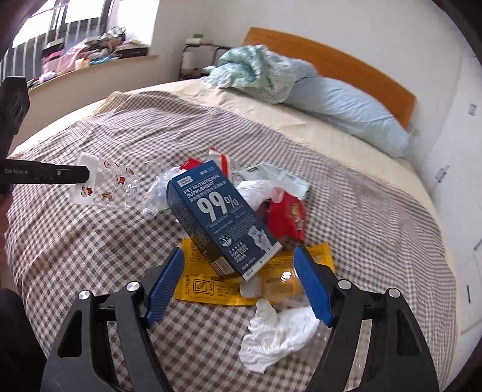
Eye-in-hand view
The physical width of the dark blue carton at (220, 223) comes out to 7.7cm.
The estimated length of the dark blue carton at (220, 223) is 13.1cm.
The real-world distance between the dark blue carton at (220, 223) and the yellow wrapper at (205, 283) is approximately 8.8cm.
